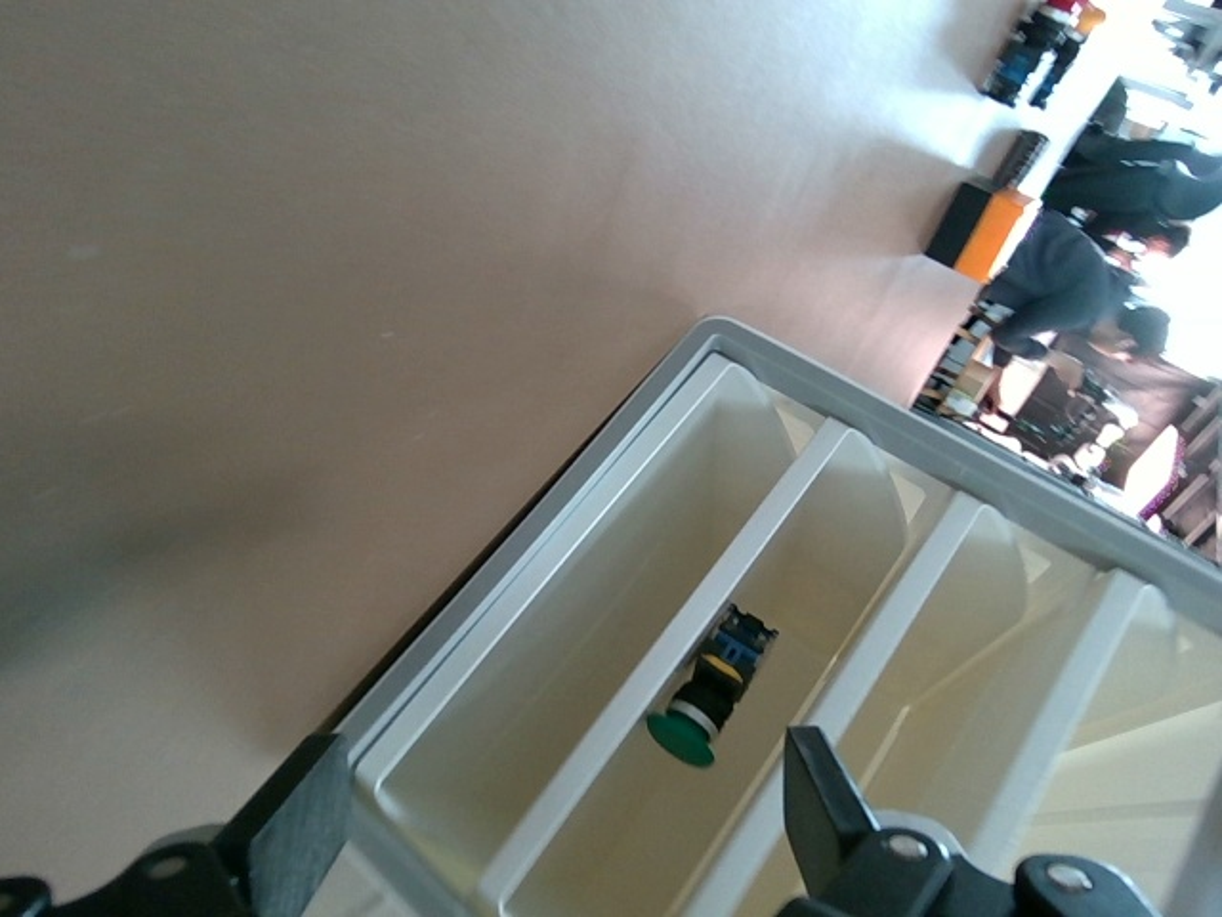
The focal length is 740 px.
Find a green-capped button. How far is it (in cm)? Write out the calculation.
Position in the image: (711, 694)
Opposite edges: (672, 754), (744, 613)
Size in pixels = √((744 - 672)² + (754 - 613)²) = 158 px
Physical size ≈ 7.8 cm
Depth = focal length · physical size / size in pixels = 740 · 7.8 / 158 = 36.5 cm
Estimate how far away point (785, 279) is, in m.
0.450
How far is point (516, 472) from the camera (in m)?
0.310
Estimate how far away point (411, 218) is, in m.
0.189
